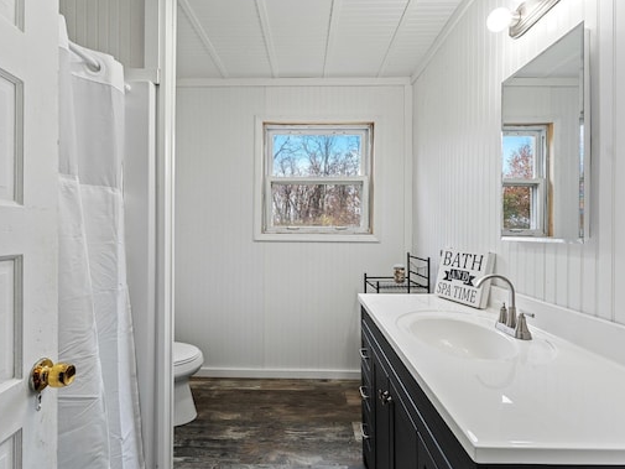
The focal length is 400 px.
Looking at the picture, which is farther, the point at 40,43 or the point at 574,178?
the point at 574,178

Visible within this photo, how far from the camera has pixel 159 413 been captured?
166 cm

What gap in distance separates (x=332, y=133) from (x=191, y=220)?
4.24 feet

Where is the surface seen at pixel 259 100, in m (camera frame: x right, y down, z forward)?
(-0.41, -1.02, 3.05)

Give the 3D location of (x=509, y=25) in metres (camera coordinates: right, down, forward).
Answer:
(0.76, -0.81, 1.59)

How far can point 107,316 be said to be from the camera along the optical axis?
4.52 ft

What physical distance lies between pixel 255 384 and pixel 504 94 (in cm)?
244

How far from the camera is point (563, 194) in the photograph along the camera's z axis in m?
1.29

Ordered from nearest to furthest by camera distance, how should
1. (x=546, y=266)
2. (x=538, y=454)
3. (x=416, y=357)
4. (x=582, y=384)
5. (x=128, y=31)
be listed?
(x=538, y=454), (x=582, y=384), (x=416, y=357), (x=546, y=266), (x=128, y=31)

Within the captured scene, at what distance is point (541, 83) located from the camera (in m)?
1.41

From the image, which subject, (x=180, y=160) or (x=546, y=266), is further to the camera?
(x=180, y=160)

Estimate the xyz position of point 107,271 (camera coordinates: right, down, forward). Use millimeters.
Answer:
(-724, 131, 1376)

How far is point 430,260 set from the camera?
263cm

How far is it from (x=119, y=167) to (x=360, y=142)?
6.82 ft

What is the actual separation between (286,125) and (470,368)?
2486 millimetres

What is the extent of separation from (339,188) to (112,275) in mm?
2053

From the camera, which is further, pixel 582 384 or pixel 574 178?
pixel 574 178

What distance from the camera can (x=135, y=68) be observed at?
1640mm

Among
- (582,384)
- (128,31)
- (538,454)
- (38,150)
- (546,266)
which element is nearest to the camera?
(538,454)

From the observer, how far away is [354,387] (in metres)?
2.89

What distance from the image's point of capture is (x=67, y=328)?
1167mm

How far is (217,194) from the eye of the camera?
3047 mm

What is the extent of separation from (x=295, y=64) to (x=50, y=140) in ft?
7.51
